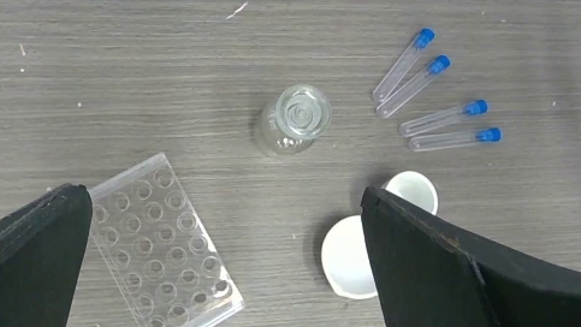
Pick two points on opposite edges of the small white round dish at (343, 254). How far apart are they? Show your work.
Actual span: about 6.0 cm
Opposite edges: (337, 223), (353, 298)
Apparent span = sqrt((353 - 337)^2 + (298 - 223)^2) = 77 px
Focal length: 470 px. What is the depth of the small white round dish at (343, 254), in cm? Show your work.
Distance from the camera = focal length * actual span / apparent span = 470 * 6.0 / 77 = 36.6 cm
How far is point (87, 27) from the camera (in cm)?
40.3
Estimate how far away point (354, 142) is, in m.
0.413
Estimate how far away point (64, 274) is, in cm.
12.8
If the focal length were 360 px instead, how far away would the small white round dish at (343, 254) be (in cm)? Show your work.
Distance from the camera = focal length * actual span / apparent span = 360 * 6.0 / 77 = 28.1 cm
